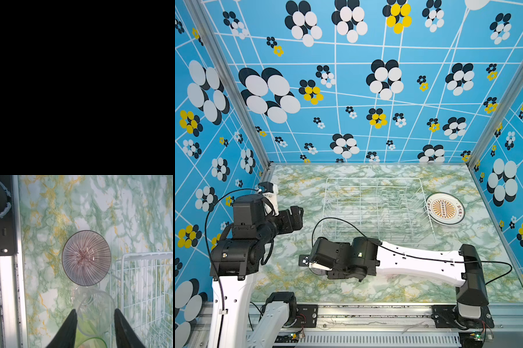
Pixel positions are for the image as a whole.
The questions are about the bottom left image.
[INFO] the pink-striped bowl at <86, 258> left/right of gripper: left
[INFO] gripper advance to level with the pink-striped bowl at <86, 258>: 170 mm
